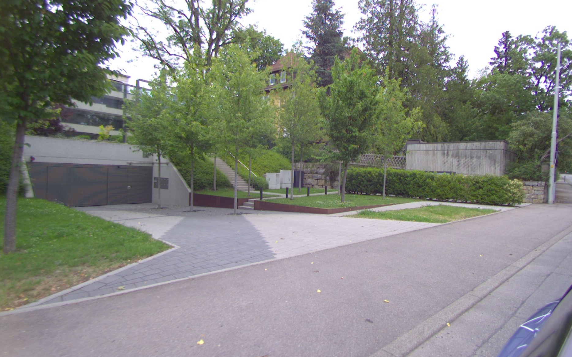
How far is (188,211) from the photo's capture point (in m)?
13.6

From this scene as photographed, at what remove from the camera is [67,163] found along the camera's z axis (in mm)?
16857

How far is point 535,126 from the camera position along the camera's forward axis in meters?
17.6

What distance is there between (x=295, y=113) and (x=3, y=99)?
11.5 m

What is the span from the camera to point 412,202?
15062 mm

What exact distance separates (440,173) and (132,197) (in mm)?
18820

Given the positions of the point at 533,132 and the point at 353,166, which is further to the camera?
the point at 353,166

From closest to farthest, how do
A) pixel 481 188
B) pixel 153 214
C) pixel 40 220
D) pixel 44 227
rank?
pixel 44 227 < pixel 40 220 < pixel 153 214 < pixel 481 188

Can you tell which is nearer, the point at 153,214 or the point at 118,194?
the point at 153,214

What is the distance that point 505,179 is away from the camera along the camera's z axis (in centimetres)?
1502

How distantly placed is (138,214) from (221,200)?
4260mm

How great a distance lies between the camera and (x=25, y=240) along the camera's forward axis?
5339mm

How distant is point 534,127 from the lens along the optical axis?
1775 centimetres

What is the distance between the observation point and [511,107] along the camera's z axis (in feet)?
125

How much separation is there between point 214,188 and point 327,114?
376 inches

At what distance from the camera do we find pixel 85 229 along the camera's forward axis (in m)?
6.11

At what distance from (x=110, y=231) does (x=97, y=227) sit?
1.46ft

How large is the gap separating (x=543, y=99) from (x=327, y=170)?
26679 mm

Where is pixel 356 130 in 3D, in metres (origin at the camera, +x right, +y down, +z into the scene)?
(2.78, -1.84, 12.00)

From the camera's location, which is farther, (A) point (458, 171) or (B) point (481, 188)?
(A) point (458, 171)

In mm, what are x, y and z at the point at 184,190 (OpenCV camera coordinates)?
(-6024, 705, 18087)

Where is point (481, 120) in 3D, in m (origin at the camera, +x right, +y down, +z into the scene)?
(25.48, -7.37, 39.78)

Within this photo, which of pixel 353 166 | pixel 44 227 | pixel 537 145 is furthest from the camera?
pixel 353 166
